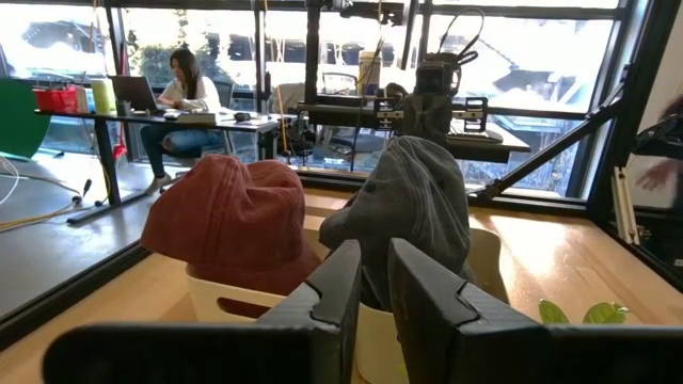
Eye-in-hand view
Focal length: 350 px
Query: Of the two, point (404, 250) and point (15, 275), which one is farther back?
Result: point (15, 275)
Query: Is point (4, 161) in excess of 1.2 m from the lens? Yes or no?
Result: Yes.
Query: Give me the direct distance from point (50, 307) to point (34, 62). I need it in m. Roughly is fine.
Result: 4.1
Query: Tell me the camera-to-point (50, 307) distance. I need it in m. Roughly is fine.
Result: 0.3
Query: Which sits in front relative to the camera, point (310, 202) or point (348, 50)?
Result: point (310, 202)
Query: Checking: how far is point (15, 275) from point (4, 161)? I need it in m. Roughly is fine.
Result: 1.8
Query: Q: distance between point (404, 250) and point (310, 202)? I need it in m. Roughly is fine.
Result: 0.7
